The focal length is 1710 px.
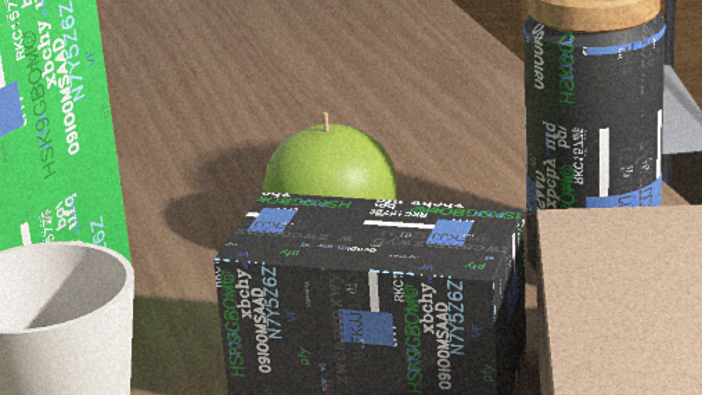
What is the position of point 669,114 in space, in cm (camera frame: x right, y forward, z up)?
(37.7, 202.1, 9.8)

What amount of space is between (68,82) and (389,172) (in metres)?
0.176

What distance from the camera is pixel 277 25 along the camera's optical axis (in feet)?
4.029

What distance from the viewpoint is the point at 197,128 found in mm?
1064

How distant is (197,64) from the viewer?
1167 millimetres

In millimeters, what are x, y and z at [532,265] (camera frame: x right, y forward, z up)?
(91, 856, -34)

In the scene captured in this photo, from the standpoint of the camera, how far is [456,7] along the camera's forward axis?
1240 millimetres

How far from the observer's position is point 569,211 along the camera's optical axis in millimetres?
758

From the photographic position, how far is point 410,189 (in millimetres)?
964

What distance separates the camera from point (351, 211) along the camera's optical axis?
2.520 feet

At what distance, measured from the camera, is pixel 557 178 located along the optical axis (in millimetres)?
817

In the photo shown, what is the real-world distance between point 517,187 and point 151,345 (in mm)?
245
